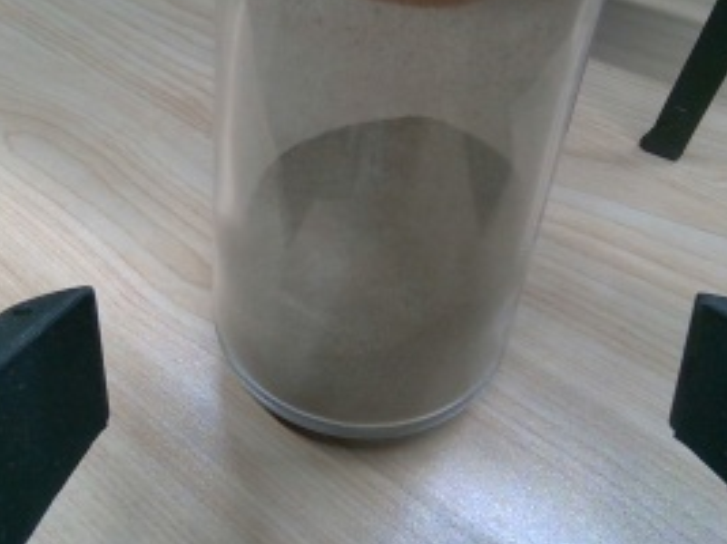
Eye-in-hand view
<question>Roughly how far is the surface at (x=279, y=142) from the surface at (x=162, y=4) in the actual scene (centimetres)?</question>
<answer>19.2 centimetres</answer>
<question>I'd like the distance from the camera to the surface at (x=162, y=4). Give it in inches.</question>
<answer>9.2 inches</answer>
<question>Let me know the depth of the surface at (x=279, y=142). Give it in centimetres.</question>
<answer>7.9 centimetres</answer>
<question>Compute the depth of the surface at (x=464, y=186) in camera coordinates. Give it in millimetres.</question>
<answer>81 millimetres</answer>
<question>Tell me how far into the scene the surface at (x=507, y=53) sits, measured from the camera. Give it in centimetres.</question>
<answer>7.2 centimetres</answer>
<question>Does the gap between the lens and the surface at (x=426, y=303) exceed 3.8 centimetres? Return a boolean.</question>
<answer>true</answer>
